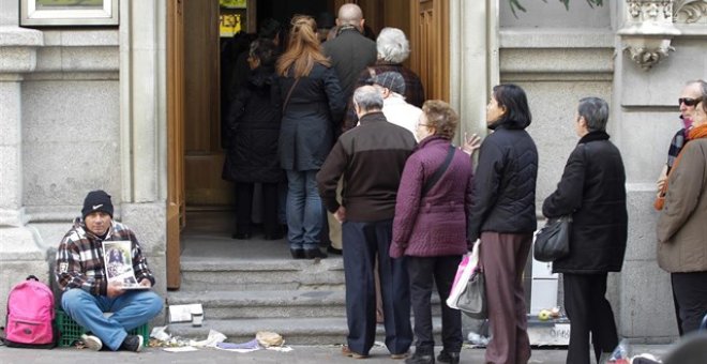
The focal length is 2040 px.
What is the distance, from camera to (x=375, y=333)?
546 inches

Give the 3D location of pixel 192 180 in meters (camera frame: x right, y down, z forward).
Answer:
(-1.57, -0.02, 19.83)

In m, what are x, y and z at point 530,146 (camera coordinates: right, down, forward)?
(1.05, -0.21, 12.12)

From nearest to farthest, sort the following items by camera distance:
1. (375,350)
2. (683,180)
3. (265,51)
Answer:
1. (683,180)
2. (375,350)
3. (265,51)

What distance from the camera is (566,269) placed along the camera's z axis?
11853 millimetres

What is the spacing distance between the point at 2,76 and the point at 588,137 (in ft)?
14.1

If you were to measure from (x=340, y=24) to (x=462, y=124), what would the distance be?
64.9 inches

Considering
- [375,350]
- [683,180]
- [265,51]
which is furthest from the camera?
[265,51]

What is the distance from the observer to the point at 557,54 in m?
14.9

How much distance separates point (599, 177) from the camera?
38.6 ft

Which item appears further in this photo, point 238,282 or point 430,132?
point 238,282

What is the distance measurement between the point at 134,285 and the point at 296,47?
278 cm

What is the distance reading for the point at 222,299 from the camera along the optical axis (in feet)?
48.3

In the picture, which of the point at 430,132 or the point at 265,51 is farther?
the point at 265,51

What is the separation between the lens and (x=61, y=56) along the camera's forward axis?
14.3m

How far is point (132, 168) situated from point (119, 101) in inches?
19.3

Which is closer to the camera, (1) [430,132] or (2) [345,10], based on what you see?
(1) [430,132]

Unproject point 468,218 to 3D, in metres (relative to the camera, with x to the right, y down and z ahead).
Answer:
(0.71, 0.23, 12.65)

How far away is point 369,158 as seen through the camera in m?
13.1

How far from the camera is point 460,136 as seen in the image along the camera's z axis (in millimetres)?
14751

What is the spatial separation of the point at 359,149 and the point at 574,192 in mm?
1932

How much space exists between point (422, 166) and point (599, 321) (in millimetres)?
1446

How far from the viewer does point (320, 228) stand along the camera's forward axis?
1561cm
